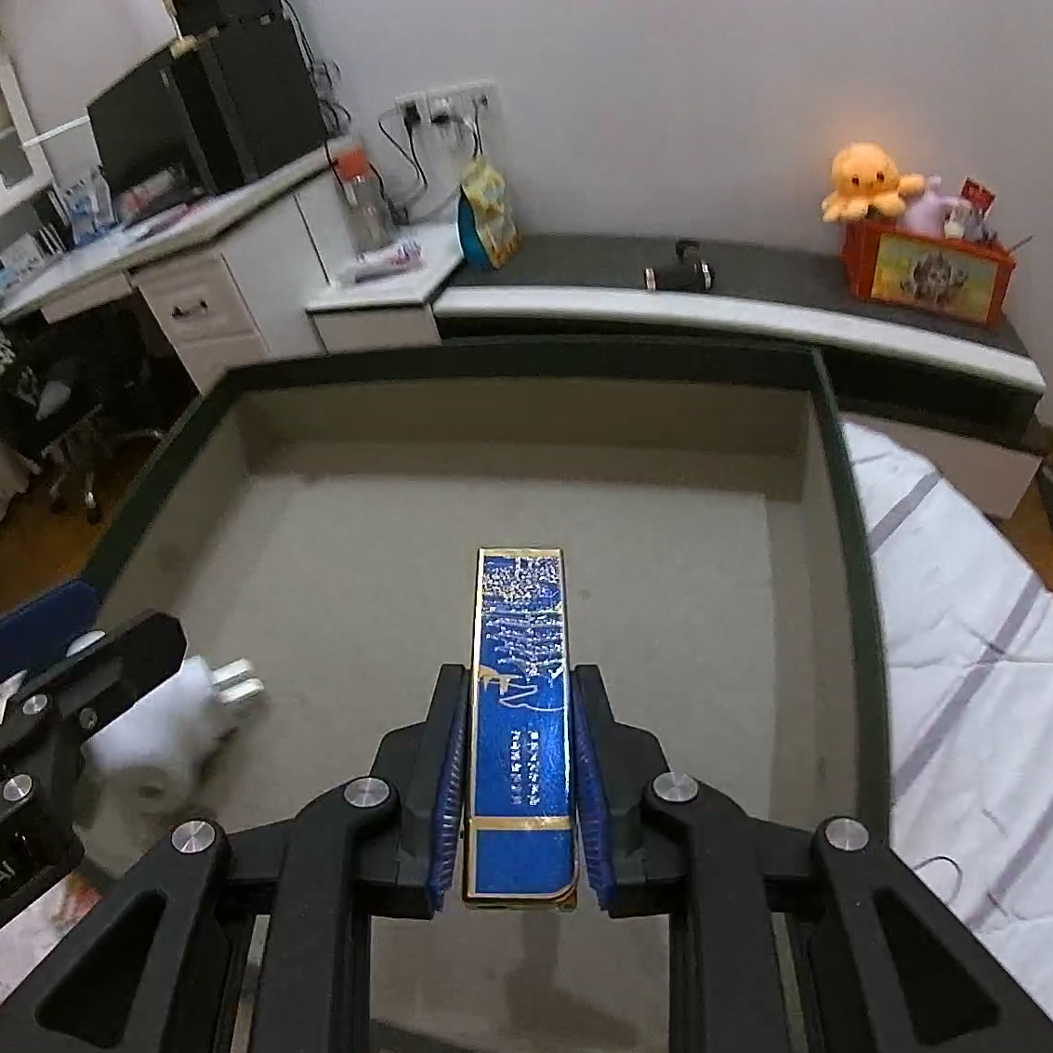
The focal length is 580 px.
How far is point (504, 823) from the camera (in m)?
0.088
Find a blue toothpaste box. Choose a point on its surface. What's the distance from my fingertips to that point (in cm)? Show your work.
Where the fingertips would meet: at (519, 699), depth ≈ 12.9 cm
Blue toothpaste box: at (518, 836), depth ≈ 8.6 cm
Forward = object depth - fingertip depth = 8.6 - 12.9 = -4.3 cm
Right of the fingertips ≈ -0.1 cm
Down from the fingertips ≈ 1.3 cm
Straight-line distance = √(forward² + right² + down²) = √((-4.3)² + (-0.1)² + 1.3²) = 4.5 cm
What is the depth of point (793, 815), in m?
0.138
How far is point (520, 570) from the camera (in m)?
0.128
